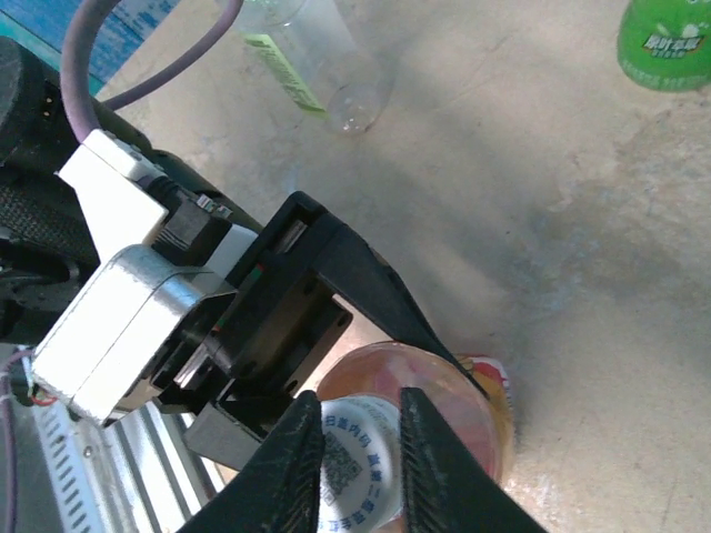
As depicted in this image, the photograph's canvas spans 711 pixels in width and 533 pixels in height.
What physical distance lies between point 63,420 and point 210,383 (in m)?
0.32

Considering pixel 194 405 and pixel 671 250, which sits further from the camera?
pixel 671 250

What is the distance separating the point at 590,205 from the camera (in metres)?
0.27

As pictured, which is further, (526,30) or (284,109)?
(284,109)

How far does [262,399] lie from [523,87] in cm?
27.3

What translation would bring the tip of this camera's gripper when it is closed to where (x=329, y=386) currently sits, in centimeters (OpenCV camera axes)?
(-1.0, 0.7, 4.5)

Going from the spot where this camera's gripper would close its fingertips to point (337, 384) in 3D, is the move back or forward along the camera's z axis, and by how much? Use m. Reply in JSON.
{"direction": "forward", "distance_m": 0.043}

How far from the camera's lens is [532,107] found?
0.992ft

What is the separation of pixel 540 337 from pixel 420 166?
14.7 cm

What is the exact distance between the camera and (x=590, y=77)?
0.29m

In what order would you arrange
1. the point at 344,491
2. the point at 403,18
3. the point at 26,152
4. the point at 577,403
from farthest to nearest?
the point at 403,18, the point at 577,403, the point at 26,152, the point at 344,491

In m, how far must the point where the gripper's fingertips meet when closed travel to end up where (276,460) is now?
0.04

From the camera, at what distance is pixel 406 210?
31.9 cm

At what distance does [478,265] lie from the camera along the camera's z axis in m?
0.29

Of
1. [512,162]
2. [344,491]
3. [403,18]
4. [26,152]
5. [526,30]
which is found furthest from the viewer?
[403,18]

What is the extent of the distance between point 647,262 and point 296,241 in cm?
20.7

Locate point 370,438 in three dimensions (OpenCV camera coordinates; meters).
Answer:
(0.003, 0.037, 0.093)

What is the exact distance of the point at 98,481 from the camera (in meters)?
0.36

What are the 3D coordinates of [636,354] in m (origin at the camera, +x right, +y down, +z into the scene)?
(0.155, 0.050, 0.238)

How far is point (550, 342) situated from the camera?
0.842 feet

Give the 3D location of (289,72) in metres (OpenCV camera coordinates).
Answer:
(-0.043, -0.125, 0.283)

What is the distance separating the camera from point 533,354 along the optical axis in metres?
0.26

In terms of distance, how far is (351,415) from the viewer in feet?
0.32

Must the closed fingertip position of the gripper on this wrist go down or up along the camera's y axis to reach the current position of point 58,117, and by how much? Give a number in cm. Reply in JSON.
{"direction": "up", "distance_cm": 8.8}

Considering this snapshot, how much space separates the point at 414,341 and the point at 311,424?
0.239 ft

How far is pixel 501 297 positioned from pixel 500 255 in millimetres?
27

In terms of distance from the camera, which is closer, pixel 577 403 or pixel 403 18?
pixel 577 403
